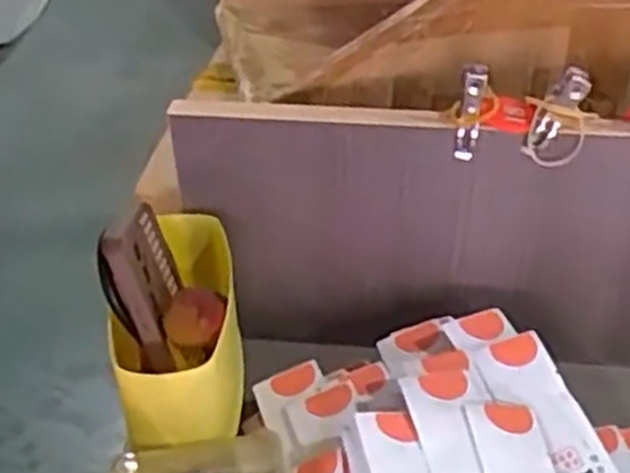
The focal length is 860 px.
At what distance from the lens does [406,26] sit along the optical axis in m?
0.583

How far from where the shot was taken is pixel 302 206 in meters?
0.592

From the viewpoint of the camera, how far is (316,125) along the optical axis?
1.821 ft

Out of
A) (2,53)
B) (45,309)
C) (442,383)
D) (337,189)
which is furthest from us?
(2,53)

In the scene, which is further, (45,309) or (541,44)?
(45,309)

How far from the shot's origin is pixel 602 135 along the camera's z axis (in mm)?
531

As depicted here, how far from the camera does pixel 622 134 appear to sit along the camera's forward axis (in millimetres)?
525

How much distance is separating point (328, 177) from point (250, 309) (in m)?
0.141

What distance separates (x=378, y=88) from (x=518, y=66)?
107mm

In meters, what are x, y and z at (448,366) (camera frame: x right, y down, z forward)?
(0.084, 0.082, 0.543)

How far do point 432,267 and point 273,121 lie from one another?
0.504 feet

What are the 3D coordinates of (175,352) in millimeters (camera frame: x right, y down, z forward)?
(-83, 69, 519)

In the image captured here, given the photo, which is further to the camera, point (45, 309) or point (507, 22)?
point (45, 309)

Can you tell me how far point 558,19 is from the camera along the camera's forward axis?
24.43 inches

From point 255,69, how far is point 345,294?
290 mm

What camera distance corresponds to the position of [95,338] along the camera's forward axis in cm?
177.4

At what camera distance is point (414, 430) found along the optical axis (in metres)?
0.502

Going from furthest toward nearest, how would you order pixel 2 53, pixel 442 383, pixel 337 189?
1. pixel 2 53
2. pixel 337 189
3. pixel 442 383

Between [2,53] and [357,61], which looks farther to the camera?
[2,53]

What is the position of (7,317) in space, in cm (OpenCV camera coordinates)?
(-65.9, 17.3, 187.4)

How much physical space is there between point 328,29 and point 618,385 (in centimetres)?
47.8

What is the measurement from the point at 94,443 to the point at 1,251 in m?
0.761

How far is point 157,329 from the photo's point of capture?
0.517 metres
